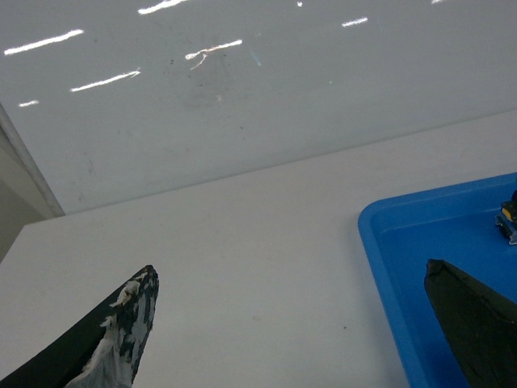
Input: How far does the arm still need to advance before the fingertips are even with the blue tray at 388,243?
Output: About 21.4cm.
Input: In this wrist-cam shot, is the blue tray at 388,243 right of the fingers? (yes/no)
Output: yes
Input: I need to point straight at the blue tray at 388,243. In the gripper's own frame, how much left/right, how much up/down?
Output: Right: 13.0cm and down: 15.1cm.
